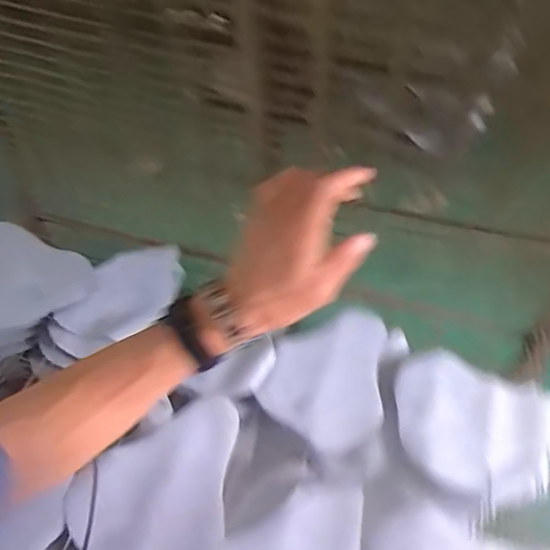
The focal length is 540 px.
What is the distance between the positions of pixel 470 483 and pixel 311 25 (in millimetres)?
743

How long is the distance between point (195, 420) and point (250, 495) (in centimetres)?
15.3

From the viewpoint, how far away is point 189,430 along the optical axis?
0.91 metres

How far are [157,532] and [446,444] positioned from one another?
0.49 m

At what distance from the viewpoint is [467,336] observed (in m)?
1.23

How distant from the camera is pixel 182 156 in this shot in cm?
125.3

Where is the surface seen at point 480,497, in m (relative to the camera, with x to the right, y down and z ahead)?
(0.335, 0.364, 0.890)

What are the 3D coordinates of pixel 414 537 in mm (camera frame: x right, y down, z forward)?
(213, 401, 832)

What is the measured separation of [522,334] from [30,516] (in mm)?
1000

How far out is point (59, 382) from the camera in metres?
0.43

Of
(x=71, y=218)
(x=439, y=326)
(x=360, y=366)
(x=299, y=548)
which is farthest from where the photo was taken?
(x=71, y=218)

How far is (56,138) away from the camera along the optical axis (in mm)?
1256

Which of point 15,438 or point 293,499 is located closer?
point 15,438

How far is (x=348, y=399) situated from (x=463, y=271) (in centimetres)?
39.5

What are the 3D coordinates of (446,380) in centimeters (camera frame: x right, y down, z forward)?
(31.1, 19.0, 98.7)

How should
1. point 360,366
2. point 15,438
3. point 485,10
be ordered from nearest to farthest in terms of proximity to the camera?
point 15,438 → point 485,10 → point 360,366

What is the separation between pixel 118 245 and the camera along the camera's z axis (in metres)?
1.48

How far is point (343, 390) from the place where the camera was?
1007 millimetres

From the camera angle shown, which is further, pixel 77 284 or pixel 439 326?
pixel 439 326

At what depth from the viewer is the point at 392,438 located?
0.96 metres

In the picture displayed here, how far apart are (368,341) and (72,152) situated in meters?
0.82

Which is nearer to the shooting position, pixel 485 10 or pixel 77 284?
pixel 485 10

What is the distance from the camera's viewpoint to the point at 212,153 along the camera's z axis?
4.140 ft
